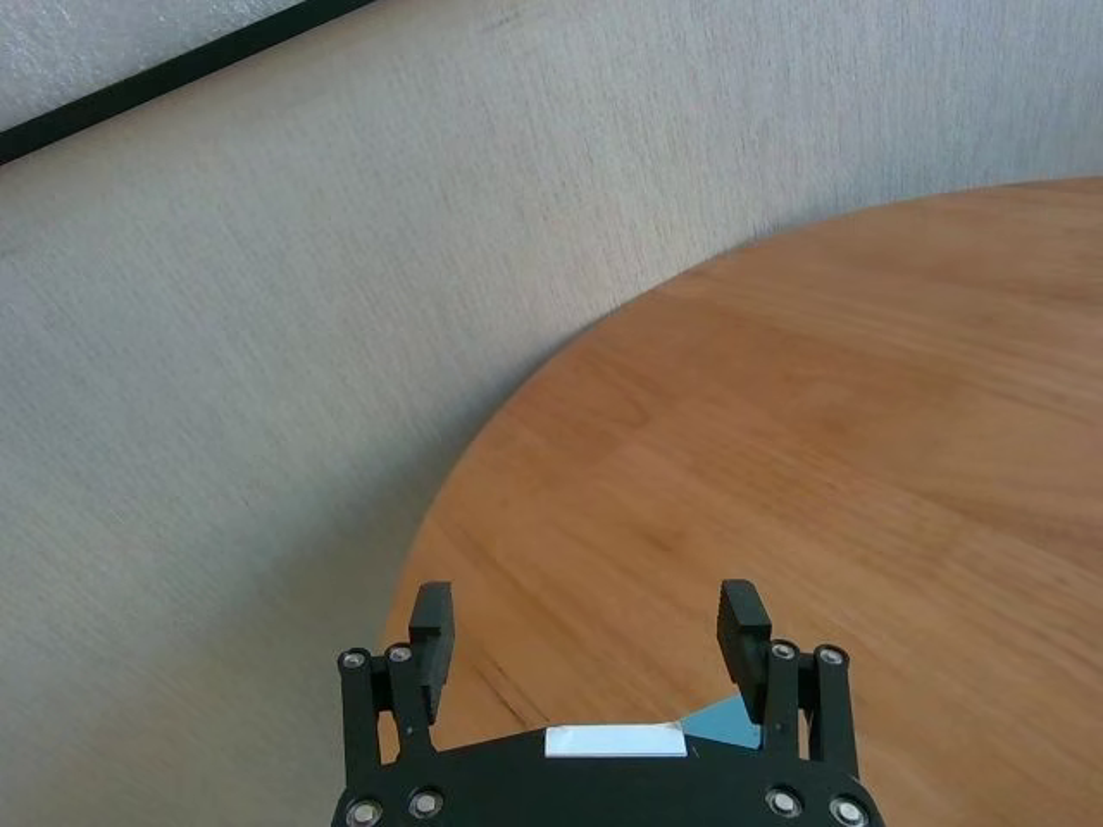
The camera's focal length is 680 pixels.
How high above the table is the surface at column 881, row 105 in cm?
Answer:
Approx. 4.7 centimeters.
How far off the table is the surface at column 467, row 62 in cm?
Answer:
Approx. 19.3 centimeters.
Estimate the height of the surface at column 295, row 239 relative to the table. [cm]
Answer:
Approx. 14.7 centimeters.
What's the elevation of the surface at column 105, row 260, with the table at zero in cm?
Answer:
Approx. 18.2 centimeters.
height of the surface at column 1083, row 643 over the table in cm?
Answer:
Approx. 0.0 centimeters.
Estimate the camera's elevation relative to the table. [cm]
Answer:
Approx. 25.9 centimeters.
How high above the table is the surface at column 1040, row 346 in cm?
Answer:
Approx. 0.0 centimeters.
